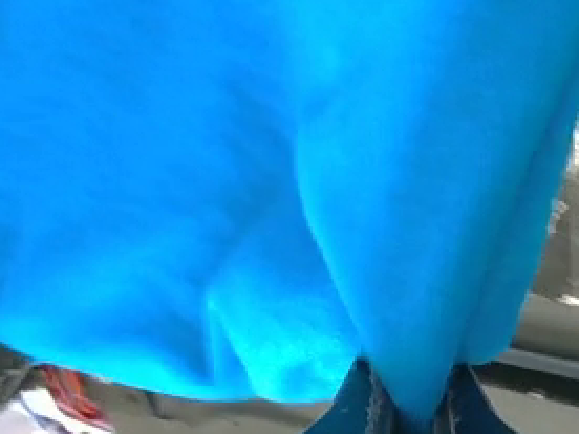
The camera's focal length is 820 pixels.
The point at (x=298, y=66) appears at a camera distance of 204 mm.
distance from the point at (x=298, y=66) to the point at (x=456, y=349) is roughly 104 mm
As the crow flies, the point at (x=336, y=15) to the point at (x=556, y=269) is 110 mm.
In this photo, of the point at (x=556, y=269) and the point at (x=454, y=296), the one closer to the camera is the point at (x=454, y=296).
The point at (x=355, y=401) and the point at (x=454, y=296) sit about 21 mm from each other.
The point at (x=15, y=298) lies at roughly 220 mm from the camera.
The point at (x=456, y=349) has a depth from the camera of 120 mm.
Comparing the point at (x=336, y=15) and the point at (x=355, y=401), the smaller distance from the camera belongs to the point at (x=355, y=401).
